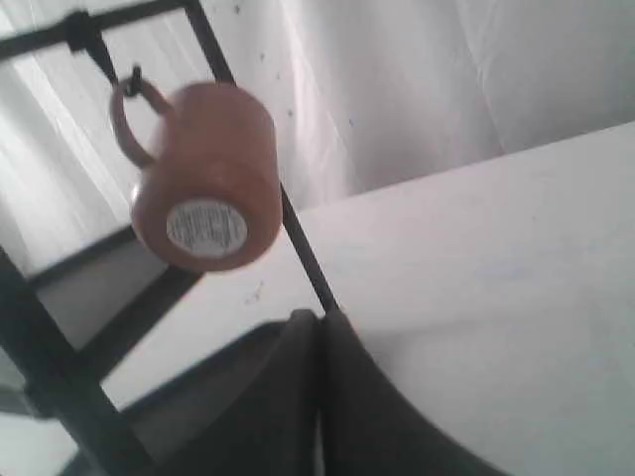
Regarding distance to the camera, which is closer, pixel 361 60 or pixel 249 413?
pixel 249 413

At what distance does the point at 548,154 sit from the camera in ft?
2.144

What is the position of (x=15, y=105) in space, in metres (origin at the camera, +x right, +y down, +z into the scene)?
(-0.645, -0.240, 1.059)

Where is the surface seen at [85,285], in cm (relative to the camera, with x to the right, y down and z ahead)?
(-16.9, 4.9, 36.1)

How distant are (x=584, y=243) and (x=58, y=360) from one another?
435mm

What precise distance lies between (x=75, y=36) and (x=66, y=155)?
902 mm

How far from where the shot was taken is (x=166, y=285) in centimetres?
30.2

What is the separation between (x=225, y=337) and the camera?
0.569m

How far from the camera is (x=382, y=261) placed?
1.898ft

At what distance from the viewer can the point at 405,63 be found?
76.6 centimetres

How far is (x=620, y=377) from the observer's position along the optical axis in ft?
1.047

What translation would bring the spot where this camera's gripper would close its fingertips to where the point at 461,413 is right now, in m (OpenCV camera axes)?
(0.102, 0.105, 0.224)

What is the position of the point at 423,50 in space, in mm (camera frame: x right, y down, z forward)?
(163, -255, 748)

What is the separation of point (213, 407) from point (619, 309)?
0.342 metres

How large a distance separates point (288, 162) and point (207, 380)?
0.516m

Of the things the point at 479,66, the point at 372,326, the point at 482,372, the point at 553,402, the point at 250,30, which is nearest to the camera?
the point at 553,402

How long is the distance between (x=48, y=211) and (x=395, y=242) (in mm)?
948

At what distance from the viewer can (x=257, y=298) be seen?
621 millimetres

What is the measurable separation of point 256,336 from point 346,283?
0.120 m

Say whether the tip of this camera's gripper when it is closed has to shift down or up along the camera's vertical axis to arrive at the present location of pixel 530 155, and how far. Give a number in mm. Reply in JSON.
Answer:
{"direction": "up", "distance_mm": 118}

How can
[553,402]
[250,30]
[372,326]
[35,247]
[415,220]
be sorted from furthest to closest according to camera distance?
[35,247] > [250,30] > [415,220] > [372,326] > [553,402]

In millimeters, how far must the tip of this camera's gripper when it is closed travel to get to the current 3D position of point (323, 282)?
330

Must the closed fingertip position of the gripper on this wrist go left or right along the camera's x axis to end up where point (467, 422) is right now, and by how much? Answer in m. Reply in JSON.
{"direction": "right", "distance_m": 0.103}

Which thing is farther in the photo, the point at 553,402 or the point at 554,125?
the point at 554,125

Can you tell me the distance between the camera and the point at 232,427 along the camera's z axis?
6.9 cm

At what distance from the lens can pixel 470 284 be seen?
1.544 feet

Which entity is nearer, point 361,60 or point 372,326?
point 372,326
